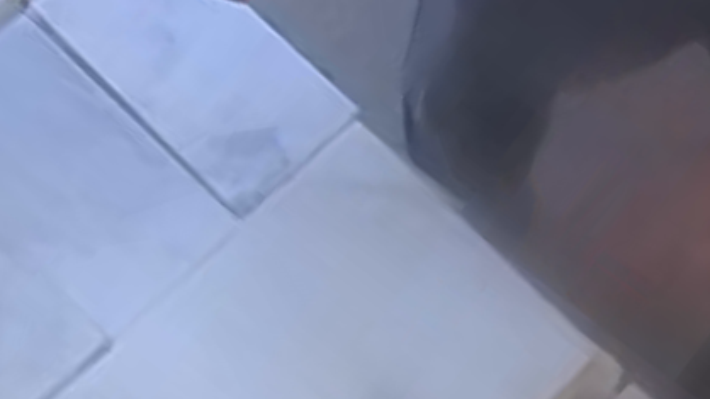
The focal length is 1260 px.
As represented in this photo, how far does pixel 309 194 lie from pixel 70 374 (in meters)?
0.129

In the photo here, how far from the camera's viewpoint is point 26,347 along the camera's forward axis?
0.542 meters

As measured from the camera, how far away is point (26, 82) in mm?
587

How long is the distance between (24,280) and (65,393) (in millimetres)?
53

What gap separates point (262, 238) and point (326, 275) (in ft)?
0.110

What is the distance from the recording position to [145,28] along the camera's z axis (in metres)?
0.591

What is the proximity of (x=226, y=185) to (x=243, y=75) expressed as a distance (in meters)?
0.054

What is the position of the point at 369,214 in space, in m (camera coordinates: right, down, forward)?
(0.006, 0.007, 0.560)

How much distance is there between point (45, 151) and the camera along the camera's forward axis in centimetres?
57.3

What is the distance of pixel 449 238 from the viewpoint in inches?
21.78

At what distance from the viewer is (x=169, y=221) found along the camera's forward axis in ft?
1.849

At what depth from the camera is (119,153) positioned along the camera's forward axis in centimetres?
57.2

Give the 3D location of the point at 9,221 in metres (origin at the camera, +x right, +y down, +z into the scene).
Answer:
(-0.153, 0.010, 0.560)

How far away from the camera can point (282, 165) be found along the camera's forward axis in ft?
1.869

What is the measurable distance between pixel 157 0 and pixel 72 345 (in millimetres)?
167

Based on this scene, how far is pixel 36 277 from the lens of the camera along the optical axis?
55.2 centimetres

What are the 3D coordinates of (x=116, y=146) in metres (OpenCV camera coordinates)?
(-0.108, -0.024, 0.573)

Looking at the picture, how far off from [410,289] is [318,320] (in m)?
0.042
